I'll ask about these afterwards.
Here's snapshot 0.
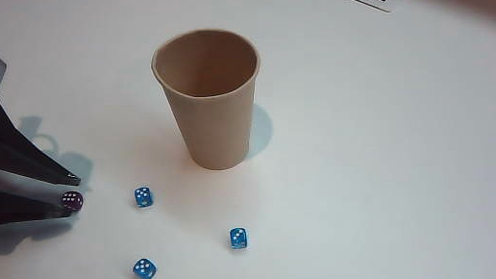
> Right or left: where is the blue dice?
left
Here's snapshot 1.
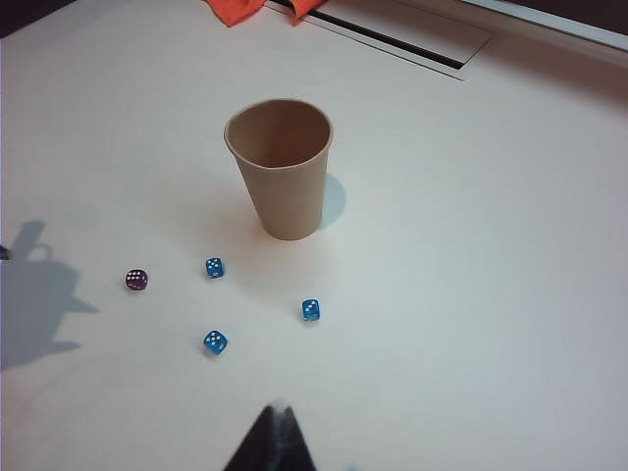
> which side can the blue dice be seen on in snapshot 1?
left
